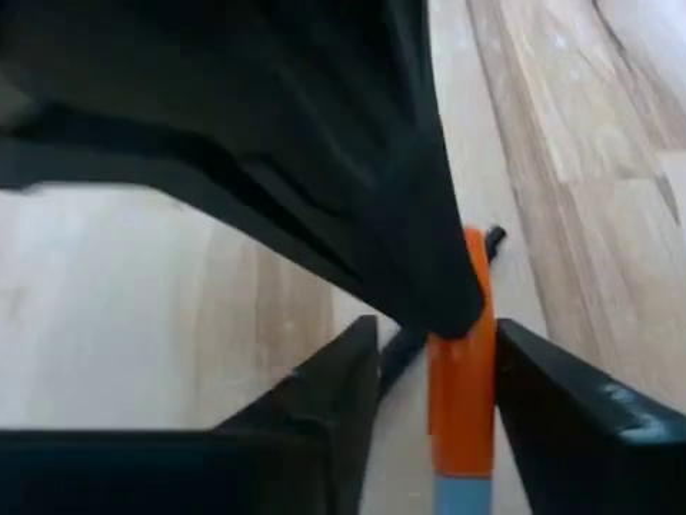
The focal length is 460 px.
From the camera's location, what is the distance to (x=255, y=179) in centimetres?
7.0

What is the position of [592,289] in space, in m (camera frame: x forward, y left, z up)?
(0.148, -0.084, -0.011)

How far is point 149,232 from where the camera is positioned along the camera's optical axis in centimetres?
17.7

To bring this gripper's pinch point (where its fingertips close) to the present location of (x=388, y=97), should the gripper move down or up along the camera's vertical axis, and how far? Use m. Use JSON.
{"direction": "up", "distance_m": 0.042}

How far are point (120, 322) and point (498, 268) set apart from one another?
127mm

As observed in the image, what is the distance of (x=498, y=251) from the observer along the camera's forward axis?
0.16 metres

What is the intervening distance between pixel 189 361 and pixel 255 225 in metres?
0.09

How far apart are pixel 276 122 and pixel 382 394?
0.10 meters

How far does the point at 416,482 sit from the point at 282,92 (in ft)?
0.36

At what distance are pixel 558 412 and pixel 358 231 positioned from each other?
4.1 centimetres

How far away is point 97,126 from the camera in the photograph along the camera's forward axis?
6.6cm

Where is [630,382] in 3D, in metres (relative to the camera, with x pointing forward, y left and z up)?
(0.131, -0.087, -0.038)

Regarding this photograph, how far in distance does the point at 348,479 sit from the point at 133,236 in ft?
0.44

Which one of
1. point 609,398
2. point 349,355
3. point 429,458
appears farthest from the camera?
point 429,458

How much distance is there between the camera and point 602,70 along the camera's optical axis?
204 millimetres

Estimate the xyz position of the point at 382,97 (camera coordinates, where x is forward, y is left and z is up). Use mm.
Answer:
(65, -6, 22)

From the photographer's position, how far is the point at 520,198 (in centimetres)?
17.0

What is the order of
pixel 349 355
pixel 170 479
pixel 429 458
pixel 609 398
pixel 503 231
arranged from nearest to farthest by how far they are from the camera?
pixel 170 479
pixel 609 398
pixel 349 355
pixel 429 458
pixel 503 231

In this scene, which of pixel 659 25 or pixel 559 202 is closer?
pixel 559 202

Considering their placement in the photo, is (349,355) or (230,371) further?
(230,371)

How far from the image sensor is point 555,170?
0.18 meters

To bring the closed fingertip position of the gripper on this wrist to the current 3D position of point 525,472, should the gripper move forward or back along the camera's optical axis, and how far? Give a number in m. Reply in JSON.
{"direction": "back", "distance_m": 0.027}

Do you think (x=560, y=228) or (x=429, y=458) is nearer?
(x=429, y=458)

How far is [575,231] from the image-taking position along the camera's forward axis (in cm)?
16.1

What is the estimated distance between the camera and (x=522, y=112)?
0.19m

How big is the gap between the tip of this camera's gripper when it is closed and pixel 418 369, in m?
0.04

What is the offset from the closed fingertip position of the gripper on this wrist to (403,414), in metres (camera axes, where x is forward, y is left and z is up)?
(0.027, 0.004, -0.026)
